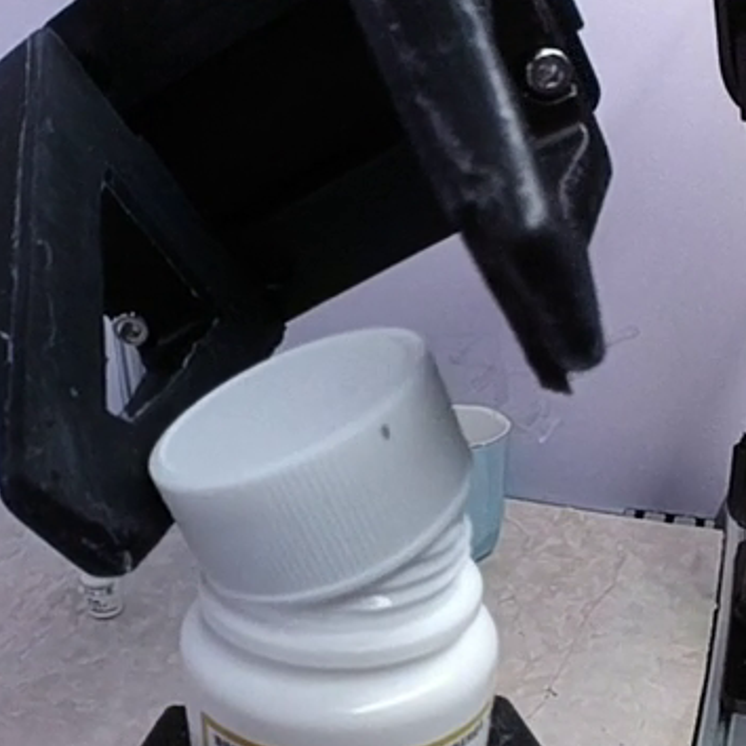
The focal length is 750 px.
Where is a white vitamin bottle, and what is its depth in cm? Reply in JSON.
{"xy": [342, 704], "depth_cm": 6.2}
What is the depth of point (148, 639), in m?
0.506
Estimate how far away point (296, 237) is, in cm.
12.5
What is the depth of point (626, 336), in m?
0.658
